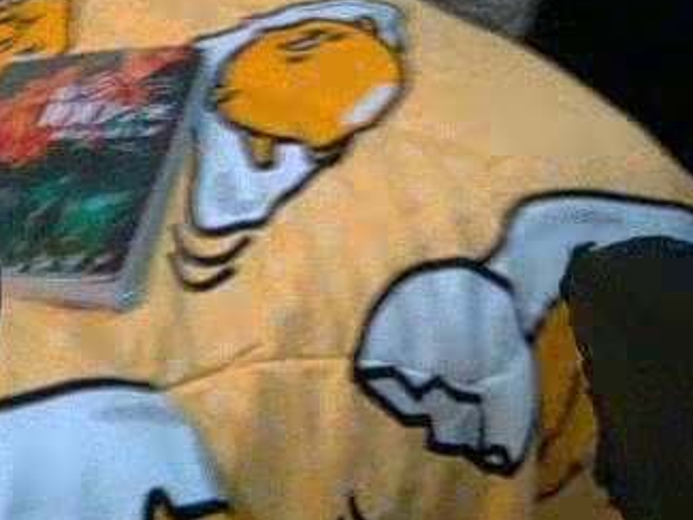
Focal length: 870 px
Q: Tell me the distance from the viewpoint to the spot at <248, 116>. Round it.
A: 0.48 metres, roughly.
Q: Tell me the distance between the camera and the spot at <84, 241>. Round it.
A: It's 0.40 metres away.
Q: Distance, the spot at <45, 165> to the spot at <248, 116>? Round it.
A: 0.12 metres
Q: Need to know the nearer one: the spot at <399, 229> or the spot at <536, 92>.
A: It looks like the spot at <399, 229> is nearer.
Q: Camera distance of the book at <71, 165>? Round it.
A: Roughly 0.44 metres.
